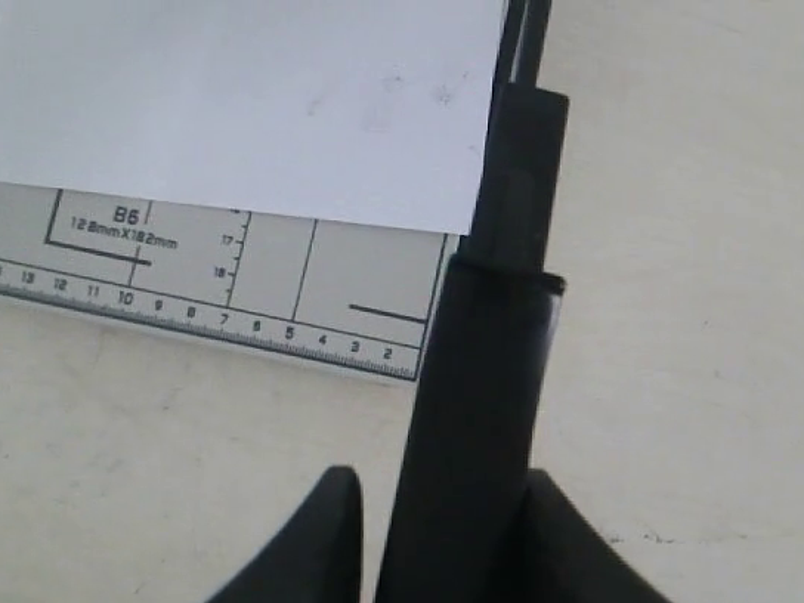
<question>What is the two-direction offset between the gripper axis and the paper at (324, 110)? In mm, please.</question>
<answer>32 left, 57 up</answer>
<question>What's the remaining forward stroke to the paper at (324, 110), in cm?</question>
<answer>13.1</answer>
